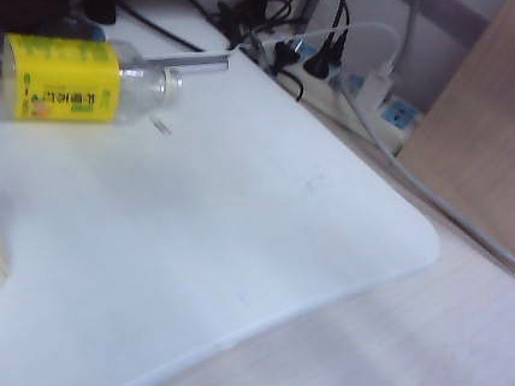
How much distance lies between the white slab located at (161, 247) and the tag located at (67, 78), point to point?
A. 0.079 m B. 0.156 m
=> B
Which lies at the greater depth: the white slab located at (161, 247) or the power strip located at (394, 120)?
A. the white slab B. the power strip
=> B
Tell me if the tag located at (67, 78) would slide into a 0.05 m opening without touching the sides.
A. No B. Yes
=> A
